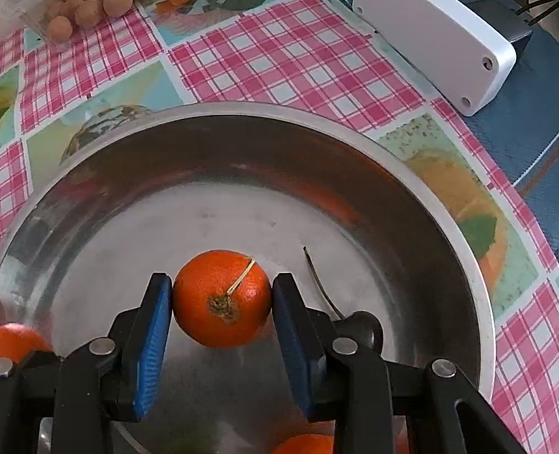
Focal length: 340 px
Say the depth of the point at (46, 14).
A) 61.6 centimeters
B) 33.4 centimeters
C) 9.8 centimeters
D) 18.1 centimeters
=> D) 18.1 centimeters
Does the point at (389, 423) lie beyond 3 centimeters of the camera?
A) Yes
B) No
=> A) Yes
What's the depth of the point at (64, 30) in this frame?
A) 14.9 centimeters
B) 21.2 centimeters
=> B) 21.2 centimeters
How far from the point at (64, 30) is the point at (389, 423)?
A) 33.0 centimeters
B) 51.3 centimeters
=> A) 33.0 centimeters
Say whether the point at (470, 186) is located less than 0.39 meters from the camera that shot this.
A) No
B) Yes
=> B) Yes
